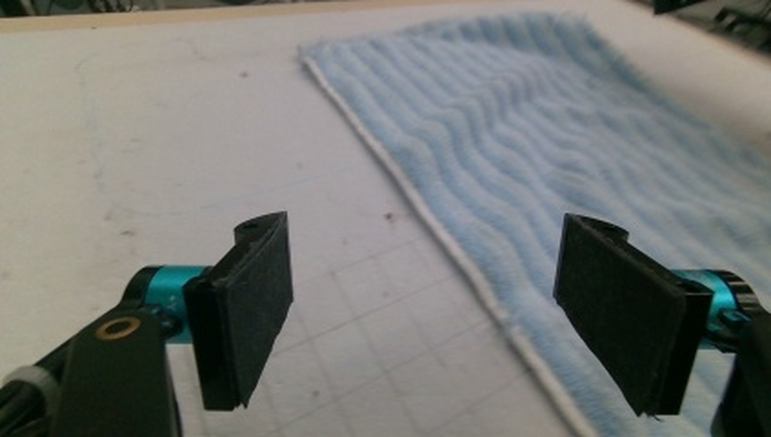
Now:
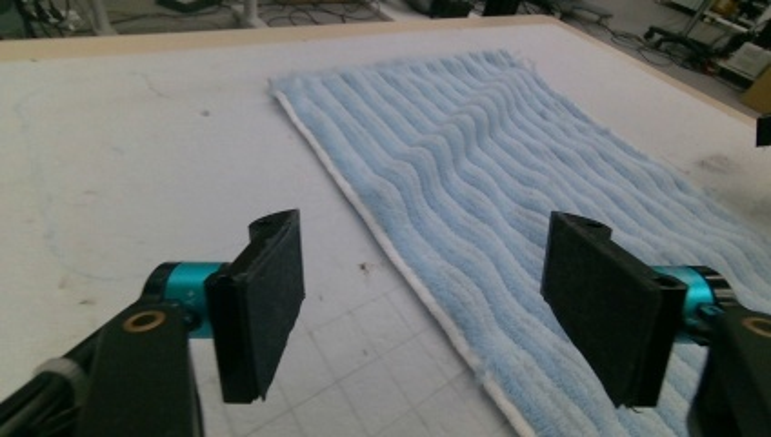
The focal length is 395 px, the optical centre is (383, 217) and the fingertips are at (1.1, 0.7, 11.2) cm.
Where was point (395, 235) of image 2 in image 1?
[424, 191]
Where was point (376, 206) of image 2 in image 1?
[406, 163]
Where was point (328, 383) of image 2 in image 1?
[347, 319]
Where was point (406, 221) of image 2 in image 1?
[436, 178]
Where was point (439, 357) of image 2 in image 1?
[462, 304]
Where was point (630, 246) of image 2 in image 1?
[679, 213]
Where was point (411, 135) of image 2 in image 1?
[443, 98]
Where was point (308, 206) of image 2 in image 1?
[336, 159]
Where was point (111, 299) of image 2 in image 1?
[150, 231]
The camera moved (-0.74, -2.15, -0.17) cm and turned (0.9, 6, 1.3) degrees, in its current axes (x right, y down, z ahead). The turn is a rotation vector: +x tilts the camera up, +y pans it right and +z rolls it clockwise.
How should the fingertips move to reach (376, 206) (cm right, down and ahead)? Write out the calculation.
Same point in image 1: (406, 163)
Lens distortion: small
Without the rotation = (406, 163) rotated by (-0.9, -6, -1.3) degrees = (363, 169)
Shift in y = 169 − 206 = -37 px
Pixels from centre = 169 − 217 = -48 px
Depth = (focal length × move down − pixels from centre × move ahead) ÷ shift = (395 × (-2.15) − (-48) × (-0.17)) ÷ (-37) = (-849.25 − 8.16) ÷ (-37) = -857.41 ÷ (-37) = 23.2 cm
Right of the camera = (x − centre x) × depth ÷ focal length = (376 − 383) × 23.2 ÷ 395 = -0.4 cm
Down from the camera = (y − centre y) × depth ÷ focal length = (206 − 217) × 23.2 ÷ 395 = -0.6 cm
Offset = (right, down, depth) − fingertips = (-0.4, -0.6, 23.2) − (1.1, 0.7, 11.2) = (-1.5, -1.3, 12.0) cm
Between the fingers? no
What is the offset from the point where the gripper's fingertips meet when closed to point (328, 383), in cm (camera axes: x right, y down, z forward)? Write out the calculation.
Same point in image 1: (347, 319)
Lens distortion: small
Without the rotation = (347, 319) rotated by (-0.9, -6, -1.3) degrees = (307, 329)
Shift in y = 329 − 383 = -54 px
Pixels from centre = 329 − 217 = 112 px
Depth = (focal length × move down − pixels from centre × move ahead) ÷ shift = (395 × (-2.15) − 112 × (-0.17)) ÷ (-54) = (-849.25 − (-19.04)) ÷ (-54) = -830.21 ÷ (-54) = 15.4 cm
Right of the camera = (x − centre x) × depth ÷ focal length = (328 − 383) × 15.4 ÷ 395 = -2.1 cm
Down from the camera = (y − centre y) × depth ÷ focal length = (383 − 217) × 15.4 ÷ 395 = 6.5 cm
Offset = (right, down, depth) − fingertips = (-2.1, 6.5, 15.4) − (1.1, 0.7, 11.2) = (-3.2, 5.8, 4.2) cm
Between the fingers? no
